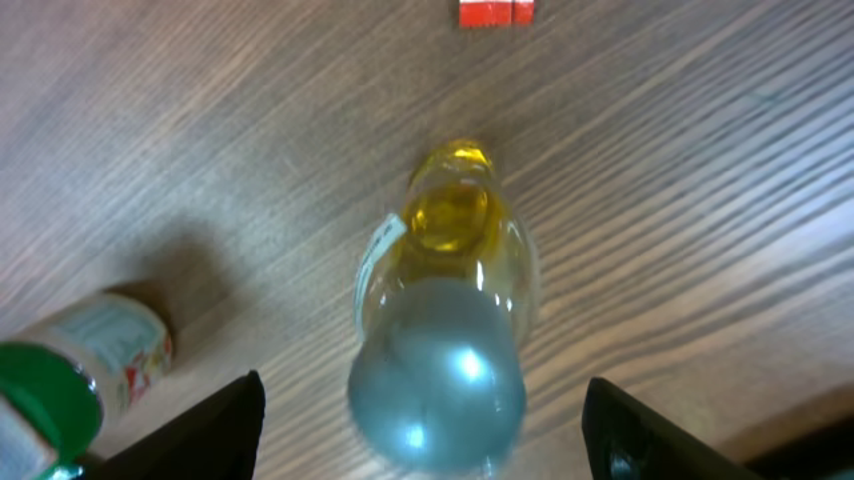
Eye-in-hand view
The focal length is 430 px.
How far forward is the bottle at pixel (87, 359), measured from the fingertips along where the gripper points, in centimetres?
9.3
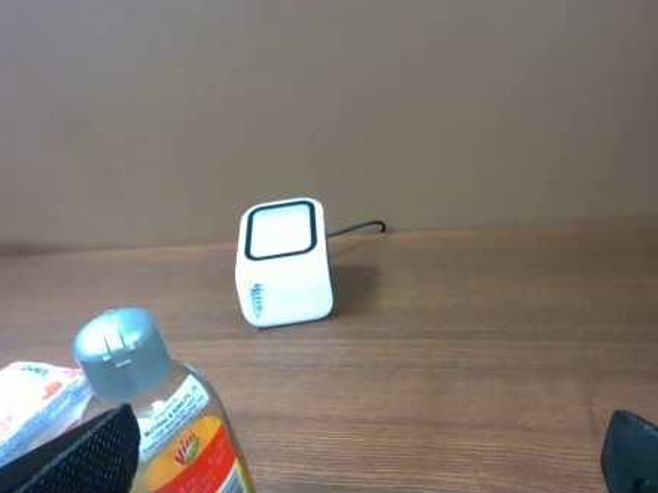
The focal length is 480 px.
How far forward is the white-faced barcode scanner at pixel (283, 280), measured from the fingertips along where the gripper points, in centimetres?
33.0
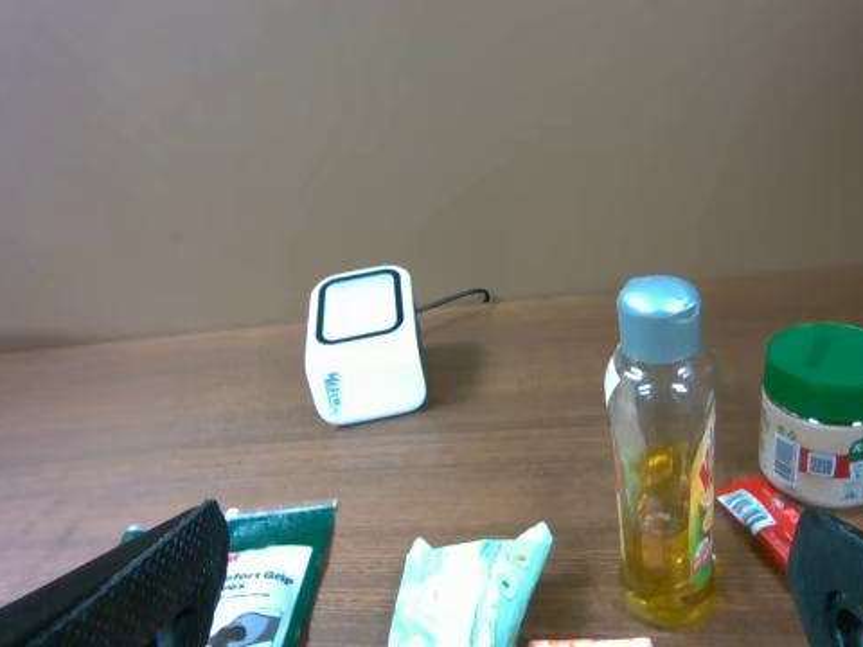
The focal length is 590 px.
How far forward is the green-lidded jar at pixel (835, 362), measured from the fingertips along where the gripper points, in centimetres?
18.7
